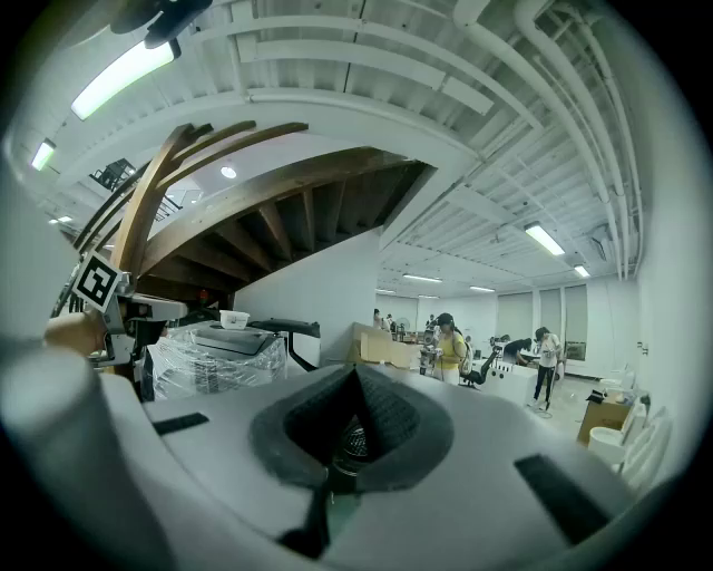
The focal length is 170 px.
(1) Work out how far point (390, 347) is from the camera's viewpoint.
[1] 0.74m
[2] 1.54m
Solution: 2
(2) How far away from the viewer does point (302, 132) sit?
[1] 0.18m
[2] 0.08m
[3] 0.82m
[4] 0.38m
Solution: 3
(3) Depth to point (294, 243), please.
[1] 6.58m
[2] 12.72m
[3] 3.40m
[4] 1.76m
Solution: 4
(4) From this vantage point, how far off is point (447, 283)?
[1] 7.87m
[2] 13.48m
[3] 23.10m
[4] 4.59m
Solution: 4
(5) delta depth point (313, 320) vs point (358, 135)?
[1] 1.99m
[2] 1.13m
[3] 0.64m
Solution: 2
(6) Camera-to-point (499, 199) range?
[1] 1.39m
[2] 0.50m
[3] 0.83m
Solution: 1
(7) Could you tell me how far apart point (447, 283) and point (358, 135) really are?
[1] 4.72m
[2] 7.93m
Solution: 1
